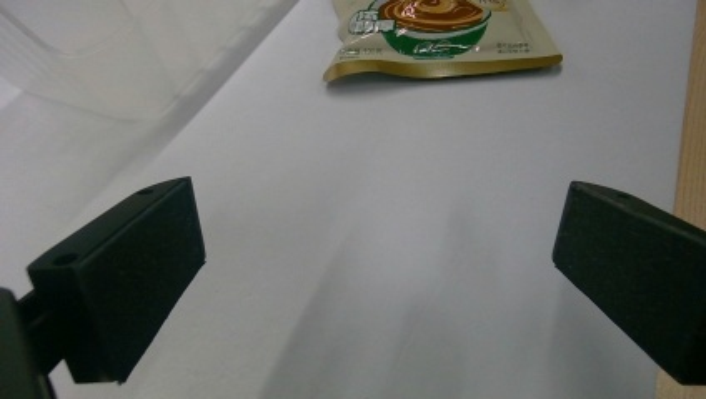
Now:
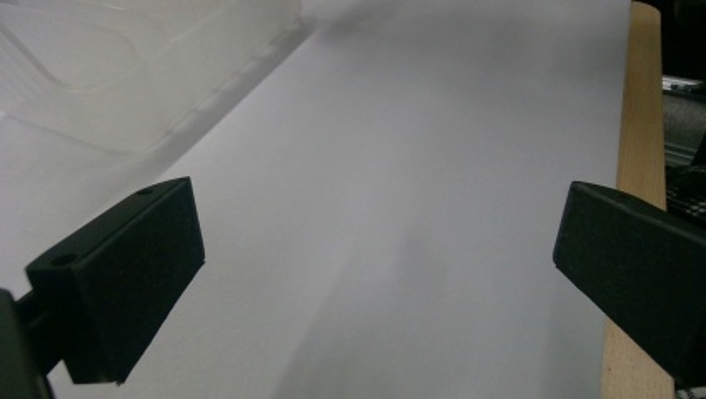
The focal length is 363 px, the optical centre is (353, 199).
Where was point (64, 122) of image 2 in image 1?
[71, 92]
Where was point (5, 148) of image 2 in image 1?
[23, 124]
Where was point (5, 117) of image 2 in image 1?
[21, 93]
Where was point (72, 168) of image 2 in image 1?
[85, 140]
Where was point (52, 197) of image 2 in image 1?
[69, 170]
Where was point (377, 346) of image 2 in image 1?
[399, 310]
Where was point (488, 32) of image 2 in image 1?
out of view
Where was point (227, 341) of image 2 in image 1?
[243, 308]
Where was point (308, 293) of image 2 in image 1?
[325, 256]
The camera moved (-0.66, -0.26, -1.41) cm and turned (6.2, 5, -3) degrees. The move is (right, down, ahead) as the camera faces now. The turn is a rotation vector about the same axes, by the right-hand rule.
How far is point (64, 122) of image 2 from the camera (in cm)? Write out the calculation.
In image 1: (71, 92)
Lens distortion: small
Corrected for the turn = (71, 92) rotated by (-6.2, -5, 3) degrees = (31, 111)
Parallax in x = 31 - 64 = -33 px
Pixels from centre = 31 - 353 = -322 px
Depth = (focal length * move right - pixels from centre * move ahead) / parallax = (363 * (-0.66) - (-322) * (-1.41)) / (-33) = (-239.58 - 454.02) / (-33) = -693.6 / (-33) = 21.0 cm
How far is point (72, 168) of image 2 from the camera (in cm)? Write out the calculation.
In image 1: (85, 140)
Lens distortion: small
Corrected for the turn = (85, 140) rotated by (-6.2, -5, 3) degrees = (40, 161)
Parallax in x = 40 - 72 = -32 px
Pixels from centre = 40 - 353 = -313 px
Depth = (focal length * move right - pixels from centre * move ahead) / parallax = (363 * (-0.66) - (-313) * (-1.41)) / (-32) = (-239.58 - 441.33) / (-32) = -680.91 / (-32) = 21.3 cm
